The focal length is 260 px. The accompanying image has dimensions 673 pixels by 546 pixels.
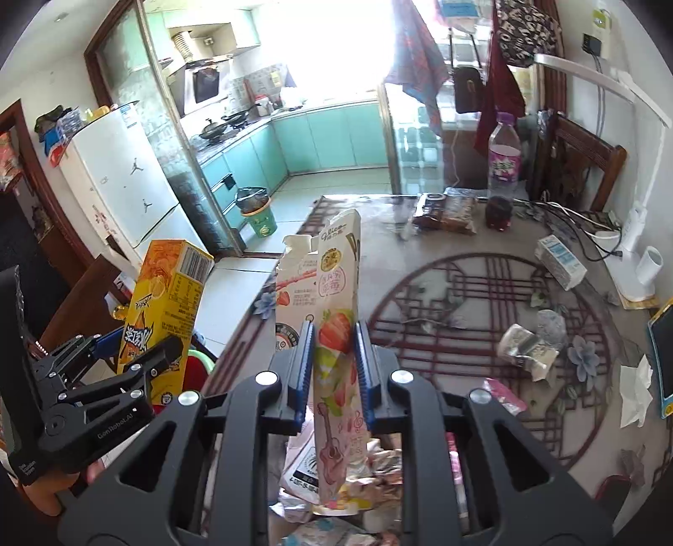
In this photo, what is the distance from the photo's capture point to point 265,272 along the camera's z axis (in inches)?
69.15

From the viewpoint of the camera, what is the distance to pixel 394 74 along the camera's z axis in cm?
77.4

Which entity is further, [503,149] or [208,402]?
[503,149]

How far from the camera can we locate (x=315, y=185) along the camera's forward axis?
261.0 centimetres

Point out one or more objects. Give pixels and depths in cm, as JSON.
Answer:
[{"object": "pink snack box", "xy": [337, 357], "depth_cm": 11.4}]

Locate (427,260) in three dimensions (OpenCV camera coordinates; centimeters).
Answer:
(17.6, -0.5, 47.0)

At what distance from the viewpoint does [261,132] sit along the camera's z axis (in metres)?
2.360

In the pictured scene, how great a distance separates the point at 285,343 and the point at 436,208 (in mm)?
482

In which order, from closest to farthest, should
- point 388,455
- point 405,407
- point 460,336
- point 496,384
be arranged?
point 405,407, point 388,455, point 496,384, point 460,336

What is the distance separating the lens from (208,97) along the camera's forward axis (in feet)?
6.683

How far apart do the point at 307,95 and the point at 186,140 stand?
1837 millimetres

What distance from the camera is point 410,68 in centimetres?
71.7

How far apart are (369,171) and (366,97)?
793 millimetres

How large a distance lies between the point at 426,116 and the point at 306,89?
91.39 inches

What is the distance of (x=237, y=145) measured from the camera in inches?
81.76

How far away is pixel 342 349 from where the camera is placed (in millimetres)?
116

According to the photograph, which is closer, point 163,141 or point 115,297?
point 163,141

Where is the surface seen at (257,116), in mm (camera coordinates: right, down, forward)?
(-945, -1780, 2686)
